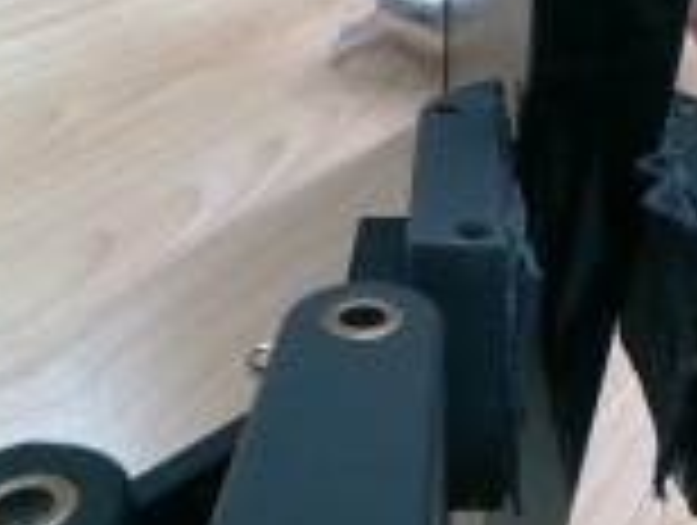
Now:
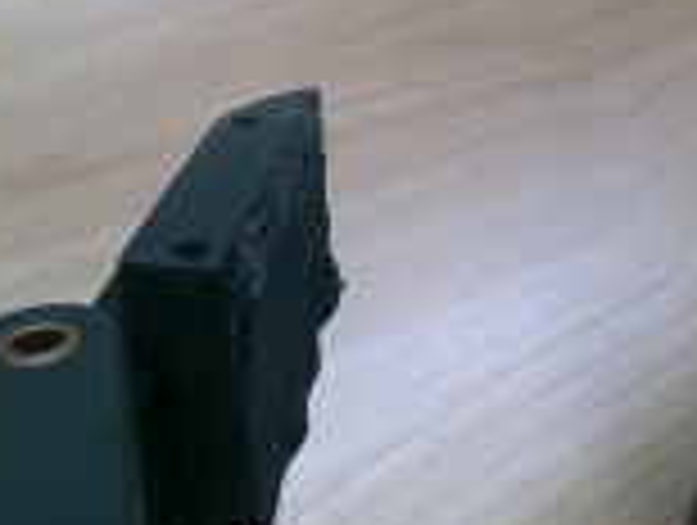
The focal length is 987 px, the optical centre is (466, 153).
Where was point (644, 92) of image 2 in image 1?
[94, 369]
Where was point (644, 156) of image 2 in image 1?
[93, 434]
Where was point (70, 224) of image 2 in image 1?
out of view
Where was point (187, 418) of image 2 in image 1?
on the gripper
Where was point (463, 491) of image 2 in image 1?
out of view
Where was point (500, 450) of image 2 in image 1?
out of view
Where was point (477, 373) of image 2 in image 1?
out of view
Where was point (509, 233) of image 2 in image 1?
out of view
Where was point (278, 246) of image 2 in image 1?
on the gripper
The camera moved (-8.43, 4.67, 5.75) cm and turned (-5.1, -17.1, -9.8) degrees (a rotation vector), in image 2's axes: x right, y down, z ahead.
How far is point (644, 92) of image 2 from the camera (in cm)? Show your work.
Match in image 1: (94, 369)
Lens distortion: small
Without the rotation = (94, 369) rotated by (5.1, 17.1, 9.8) degrees = (385, 230)
Disparity in x = 385 − 644 = -259 px
Pixels from centre = 385 − 466 = -81 px
Depth = (focal length × move right − pixels from centre × move ahead) ÷ disparity = (987 × (-8.43) − (-81) × 5.75) ÷ (-259) = (-8320.41 − (-465.75)) ÷ (-259) = -7854.66 ÷ (-259) = 30.3 cm
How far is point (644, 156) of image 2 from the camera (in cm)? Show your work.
Match in image 1: (93, 434)
Lens distortion: small
Without the rotation = (93, 434) rotated by (5.1, 17.1, 9.8) degrees = (376, 288)
Disparity in x = 376 − 644 = -268 px
Pixels from centre = 376 − 466 = -90 px
Depth = (focal length × move right − pixels from centre × move ahead) ÷ disparity = (987 × (-8.43) − (-90) × 5.75) ÷ (-268) = (-8320.41 − (-517.5)) ÷ (-268) = -7802.91 ÷ (-268) = 29.1 cm
